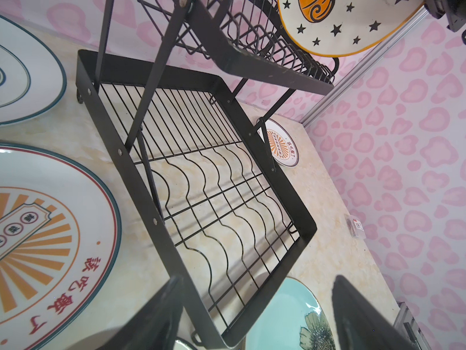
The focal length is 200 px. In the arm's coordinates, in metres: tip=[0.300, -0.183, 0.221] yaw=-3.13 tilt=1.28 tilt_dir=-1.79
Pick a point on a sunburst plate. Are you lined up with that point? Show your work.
Sunburst plate: at (44, 242)
Where the gripper would land, going straight down: (139, 333)
Offset right in the picture ≈ -0.118 m
Offset up in the picture ≈ 0.065 m
Picture right, in the arm's axes = (cos(yaw), sin(yaw)) = (cos(-3.13), sin(-3.13)) = (-1.000, -0.012)
Picture up, in the arm's axes = (-sin(yaw), cos(yaw)) = (0.012, -1.000)
Move = offset right × picture right + offset up × picture up = -0.118 × (-1.000, -0.012) + 0.065 × (0.012, -1.000) = (0.119, -0.064) m
Goal = tip + move = (0.300, -0.183) + (0.119, -0.064) = (0.419, -0.247) m
Distance to move = √(0.119² + (-0.064)²) = 0.135 m
Lined up (within 0.02 m)? 0.135 ≥ 0.02, so no
